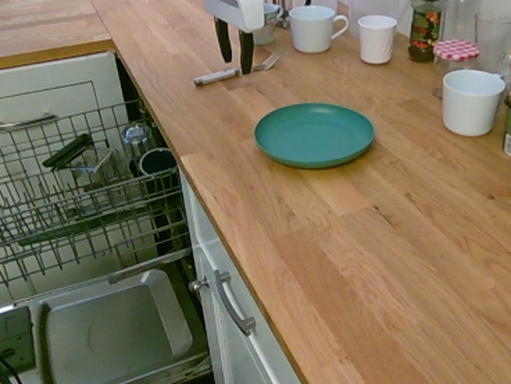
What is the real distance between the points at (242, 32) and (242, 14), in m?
0.055
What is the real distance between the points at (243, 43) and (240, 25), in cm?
4.5
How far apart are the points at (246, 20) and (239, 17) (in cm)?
2.7
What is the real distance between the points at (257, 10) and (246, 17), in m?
0.025
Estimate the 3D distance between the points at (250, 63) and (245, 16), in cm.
12.1
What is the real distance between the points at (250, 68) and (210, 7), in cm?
15.9
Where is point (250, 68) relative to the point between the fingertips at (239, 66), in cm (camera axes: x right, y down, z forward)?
2.9, 1.2, -3.7
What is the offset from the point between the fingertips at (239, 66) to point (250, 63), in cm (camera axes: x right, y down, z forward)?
3.0, 0.3, -4.5
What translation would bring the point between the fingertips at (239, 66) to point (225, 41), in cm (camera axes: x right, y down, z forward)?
-3.0, -5.3, 0.3
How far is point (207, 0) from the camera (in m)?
1.107
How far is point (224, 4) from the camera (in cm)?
103.9
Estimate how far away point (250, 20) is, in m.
0.979
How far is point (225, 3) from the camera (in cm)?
103.1
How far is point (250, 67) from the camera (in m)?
1.077
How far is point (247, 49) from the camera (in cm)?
104.9
